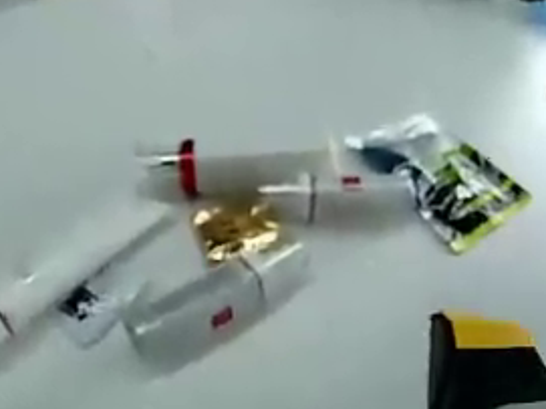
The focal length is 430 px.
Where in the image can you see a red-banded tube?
(244, 172)

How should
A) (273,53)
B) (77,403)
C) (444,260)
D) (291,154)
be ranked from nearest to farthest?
(77,403), (444,260), (291,154), (273,53)

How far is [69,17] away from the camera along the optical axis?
0.734 meters

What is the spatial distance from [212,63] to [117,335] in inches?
15.83

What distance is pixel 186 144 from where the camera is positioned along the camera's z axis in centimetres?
34.1

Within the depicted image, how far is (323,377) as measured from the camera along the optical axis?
238mm

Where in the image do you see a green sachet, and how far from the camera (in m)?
[436, 184], 0.361 m

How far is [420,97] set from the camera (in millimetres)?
485

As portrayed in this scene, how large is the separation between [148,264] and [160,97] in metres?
0.249

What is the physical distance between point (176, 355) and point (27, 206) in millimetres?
197

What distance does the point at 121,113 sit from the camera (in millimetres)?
444

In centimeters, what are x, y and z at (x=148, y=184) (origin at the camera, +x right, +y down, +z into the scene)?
(-10.8, -1.7, 35.8)

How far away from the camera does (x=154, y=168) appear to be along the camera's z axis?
1.104ft

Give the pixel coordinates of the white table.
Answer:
[93, 67]

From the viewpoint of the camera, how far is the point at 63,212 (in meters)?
0.326

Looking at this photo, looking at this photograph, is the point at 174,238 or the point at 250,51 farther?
the point at 250,51

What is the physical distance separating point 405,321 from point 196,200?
19.0 centimetres

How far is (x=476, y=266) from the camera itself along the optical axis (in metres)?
0.298

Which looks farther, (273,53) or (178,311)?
(273,53)

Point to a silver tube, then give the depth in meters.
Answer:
(218, 297), 0.248 meters

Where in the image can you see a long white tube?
(43,283)

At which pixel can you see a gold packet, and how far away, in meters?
(234, 230), 0.319 meters

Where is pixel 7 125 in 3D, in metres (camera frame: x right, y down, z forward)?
(-0.308, -0.086, 0.422)
